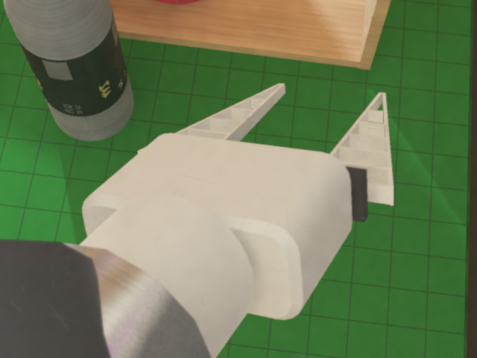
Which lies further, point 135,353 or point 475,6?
point 475,6

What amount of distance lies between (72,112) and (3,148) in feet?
0.243

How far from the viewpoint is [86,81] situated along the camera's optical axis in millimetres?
518

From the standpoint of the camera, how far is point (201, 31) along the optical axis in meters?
0.621

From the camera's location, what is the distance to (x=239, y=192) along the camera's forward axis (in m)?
0.304

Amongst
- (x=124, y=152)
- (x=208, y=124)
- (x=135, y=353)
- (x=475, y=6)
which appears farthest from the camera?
(x=475, y=6)

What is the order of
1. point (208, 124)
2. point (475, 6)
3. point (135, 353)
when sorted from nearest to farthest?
point (135, 353), point (208, 124), point (475, 6)

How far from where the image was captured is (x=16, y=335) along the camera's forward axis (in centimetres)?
19.2

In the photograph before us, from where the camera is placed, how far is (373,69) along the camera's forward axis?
620mm

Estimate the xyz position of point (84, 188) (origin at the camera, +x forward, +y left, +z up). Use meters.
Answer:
(0.583, 0.109, -0.007)

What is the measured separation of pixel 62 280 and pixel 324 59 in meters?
0.434

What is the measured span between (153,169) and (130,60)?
0.311 metres

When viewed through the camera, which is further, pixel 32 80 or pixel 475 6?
pixel 475 6

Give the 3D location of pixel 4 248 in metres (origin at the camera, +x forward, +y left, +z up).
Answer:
(0.202, 0.057, -0.017)

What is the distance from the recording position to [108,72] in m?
0.527

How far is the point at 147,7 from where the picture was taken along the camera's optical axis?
62.9cm

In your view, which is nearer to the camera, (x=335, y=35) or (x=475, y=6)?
(x=335, y=35)

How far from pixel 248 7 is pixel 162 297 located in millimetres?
424

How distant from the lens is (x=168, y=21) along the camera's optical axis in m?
0.625

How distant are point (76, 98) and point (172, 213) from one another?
276 mm

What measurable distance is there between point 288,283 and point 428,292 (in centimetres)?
29.2

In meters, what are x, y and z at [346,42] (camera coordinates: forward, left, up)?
(0.618, -0.081, 0.103)

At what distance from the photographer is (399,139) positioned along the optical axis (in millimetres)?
598
